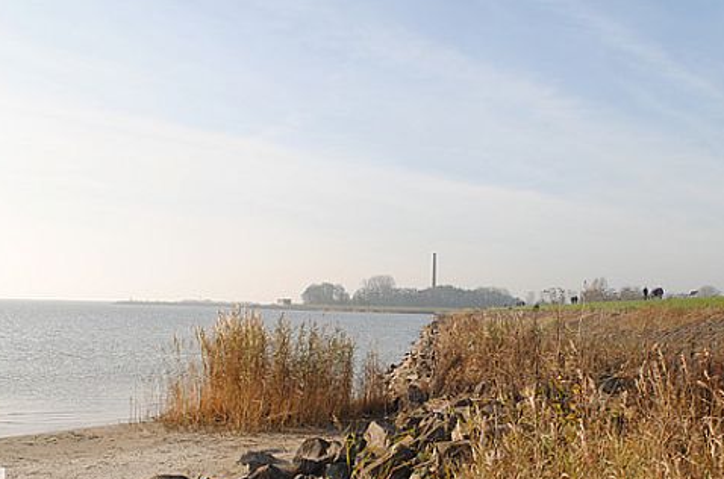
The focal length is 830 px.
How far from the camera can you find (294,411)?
11.8 meters

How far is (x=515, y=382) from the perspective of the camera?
10202mm

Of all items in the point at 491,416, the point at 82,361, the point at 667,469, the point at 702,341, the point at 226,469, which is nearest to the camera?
the point at 667,469

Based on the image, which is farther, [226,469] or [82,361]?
[82,361]

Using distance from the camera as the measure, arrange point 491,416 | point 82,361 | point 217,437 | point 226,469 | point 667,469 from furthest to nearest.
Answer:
point 82,361 > point 217,437 > point 226,469 > point 491,416 > point 667,469

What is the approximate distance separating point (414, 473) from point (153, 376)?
638 inches

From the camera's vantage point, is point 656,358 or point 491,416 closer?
point 491,416

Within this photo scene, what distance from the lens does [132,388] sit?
19.4m

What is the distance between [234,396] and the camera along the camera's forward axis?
11589 millimetres

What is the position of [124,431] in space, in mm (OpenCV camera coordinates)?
(-3458, 2817, 12332)

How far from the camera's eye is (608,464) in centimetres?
498

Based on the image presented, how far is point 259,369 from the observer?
11645 mm

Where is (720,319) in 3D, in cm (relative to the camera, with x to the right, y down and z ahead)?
(835, 184, 1865)

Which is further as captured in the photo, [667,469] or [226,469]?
[226,469]

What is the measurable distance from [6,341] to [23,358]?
10290 millimetres

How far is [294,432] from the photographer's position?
1151 cm

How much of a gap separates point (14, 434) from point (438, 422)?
7.70 metres

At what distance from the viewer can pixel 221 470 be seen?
8.84 metres

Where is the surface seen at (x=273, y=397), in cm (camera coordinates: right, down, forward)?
(-123, 222, 1162)

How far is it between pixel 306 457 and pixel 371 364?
17.5 ft

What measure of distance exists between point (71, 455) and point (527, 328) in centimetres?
663

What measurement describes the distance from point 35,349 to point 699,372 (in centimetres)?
2742

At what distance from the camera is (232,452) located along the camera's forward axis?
10.1 m
